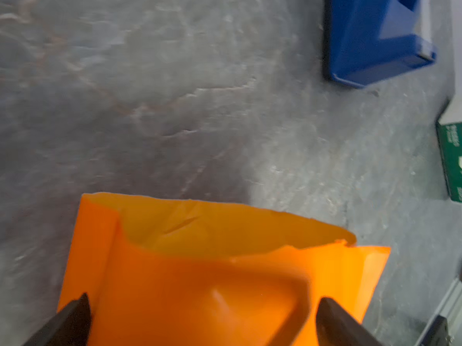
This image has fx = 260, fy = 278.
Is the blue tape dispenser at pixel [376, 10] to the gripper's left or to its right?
That's right.

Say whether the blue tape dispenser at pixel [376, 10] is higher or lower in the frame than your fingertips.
The blue tape dispenser at pixel [376, 10] is higher in the frame.

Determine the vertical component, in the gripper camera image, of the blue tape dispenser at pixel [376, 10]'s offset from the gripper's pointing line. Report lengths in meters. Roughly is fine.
Shift 0.10 metres up to line up.

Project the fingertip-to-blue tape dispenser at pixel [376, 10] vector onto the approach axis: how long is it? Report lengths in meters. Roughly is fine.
Around 0.17 metres forward.

